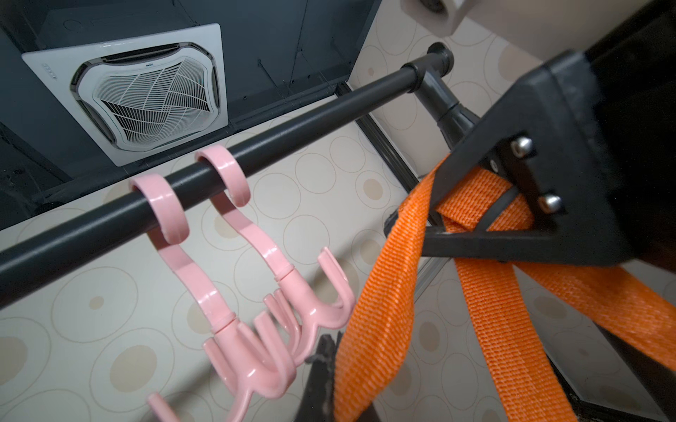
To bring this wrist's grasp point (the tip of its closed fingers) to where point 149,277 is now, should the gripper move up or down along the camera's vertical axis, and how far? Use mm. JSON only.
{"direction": "down", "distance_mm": 55}

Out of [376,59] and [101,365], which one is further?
[376,59]

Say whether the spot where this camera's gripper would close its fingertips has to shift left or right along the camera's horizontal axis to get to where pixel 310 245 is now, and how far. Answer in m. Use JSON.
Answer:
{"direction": "left", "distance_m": 0.054}

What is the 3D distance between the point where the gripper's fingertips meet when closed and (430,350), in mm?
548

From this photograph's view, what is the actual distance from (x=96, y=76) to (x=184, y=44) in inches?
19.51

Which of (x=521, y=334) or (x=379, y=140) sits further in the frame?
(x=379, y=140)

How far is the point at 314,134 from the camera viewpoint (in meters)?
0.16

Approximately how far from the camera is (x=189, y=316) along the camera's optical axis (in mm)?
400

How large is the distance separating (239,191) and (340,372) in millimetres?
94

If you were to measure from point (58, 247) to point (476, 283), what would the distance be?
0.586 ft

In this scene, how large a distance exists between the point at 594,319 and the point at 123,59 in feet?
6.51

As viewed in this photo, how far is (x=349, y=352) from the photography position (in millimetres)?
76

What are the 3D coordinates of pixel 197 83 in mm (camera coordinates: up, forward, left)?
(853, 1695, 990)

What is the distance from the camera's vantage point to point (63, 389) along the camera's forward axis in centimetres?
32.5

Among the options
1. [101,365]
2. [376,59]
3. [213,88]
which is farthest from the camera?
[213,88]

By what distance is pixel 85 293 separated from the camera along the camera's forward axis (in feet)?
1.19

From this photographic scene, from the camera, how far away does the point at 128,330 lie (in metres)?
0.37

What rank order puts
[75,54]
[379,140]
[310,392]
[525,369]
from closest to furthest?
[310,392]
[525,369]
[379,140]
[75,54]

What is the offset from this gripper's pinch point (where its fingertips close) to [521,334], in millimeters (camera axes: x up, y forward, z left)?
(-1, 9, -83)

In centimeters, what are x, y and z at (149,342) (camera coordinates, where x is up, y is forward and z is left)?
(-19.5, 37.1, 29.3)

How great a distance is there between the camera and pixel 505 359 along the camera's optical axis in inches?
4.02

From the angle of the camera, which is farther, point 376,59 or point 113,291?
point 376,59

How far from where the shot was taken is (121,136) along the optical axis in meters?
1.64

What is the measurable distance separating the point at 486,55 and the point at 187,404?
725mm

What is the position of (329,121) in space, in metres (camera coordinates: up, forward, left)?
(0.057, 0.160, 0.004)

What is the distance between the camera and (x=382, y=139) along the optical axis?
2.122 ft

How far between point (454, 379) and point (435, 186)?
1.987 feet
